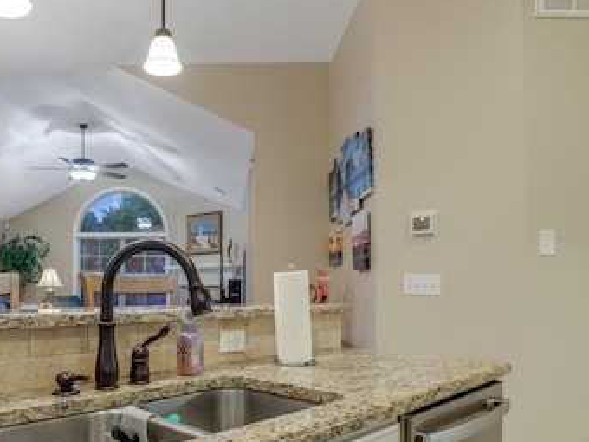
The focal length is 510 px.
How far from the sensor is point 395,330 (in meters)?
2.79

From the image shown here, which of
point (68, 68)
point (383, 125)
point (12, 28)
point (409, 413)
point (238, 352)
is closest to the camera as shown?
point (409, 413)

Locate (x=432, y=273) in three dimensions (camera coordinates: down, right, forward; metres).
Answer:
(0.28, 0.68, 2.75)

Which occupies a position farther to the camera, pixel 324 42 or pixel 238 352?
pixel 324 42

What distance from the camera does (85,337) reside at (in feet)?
3.87

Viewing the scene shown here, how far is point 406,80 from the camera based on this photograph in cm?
295

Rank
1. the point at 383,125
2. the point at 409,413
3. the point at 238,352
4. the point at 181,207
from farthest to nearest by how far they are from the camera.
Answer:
the point at 181,207 → the point at 383,125 → the point at 238,352 → the point at 409,413

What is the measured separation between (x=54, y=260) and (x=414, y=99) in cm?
814

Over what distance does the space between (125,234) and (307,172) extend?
623cm

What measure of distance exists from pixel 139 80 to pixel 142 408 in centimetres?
388

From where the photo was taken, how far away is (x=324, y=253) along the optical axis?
14.0 feet

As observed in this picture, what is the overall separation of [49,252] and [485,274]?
844cm

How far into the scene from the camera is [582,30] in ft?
9.03

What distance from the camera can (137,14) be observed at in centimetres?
356

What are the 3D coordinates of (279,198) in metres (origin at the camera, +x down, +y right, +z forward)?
(-0.17, -0.15, 4.28)

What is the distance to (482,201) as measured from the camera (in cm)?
269

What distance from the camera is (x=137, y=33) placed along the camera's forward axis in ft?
12.6

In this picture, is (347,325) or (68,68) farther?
(68,68)

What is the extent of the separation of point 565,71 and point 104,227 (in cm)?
841

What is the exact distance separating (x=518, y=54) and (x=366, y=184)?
0.91 metres

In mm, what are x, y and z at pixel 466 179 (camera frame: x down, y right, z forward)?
(-187, 821, 2745)

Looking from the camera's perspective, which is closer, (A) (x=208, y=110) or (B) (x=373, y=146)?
(B) (x=373, y=146)

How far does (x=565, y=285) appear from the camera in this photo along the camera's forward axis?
258cm
